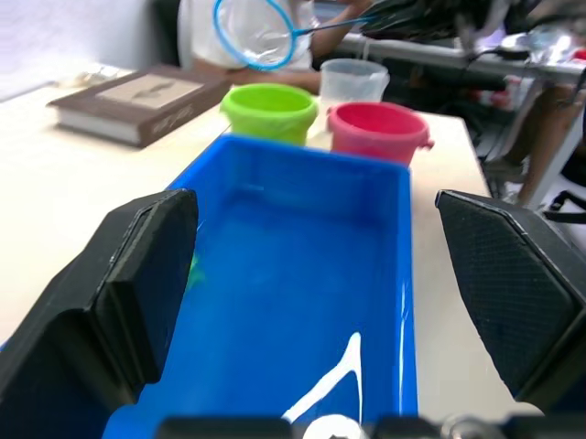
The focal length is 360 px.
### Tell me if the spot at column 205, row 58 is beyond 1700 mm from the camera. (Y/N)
N

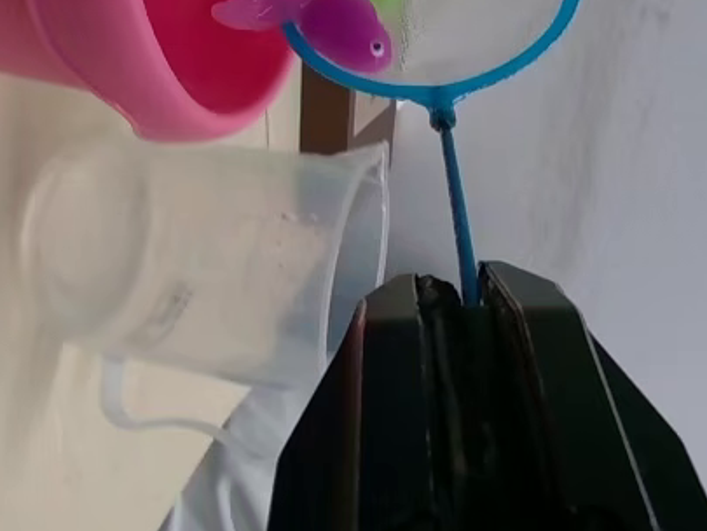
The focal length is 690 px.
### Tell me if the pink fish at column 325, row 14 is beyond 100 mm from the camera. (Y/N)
Y

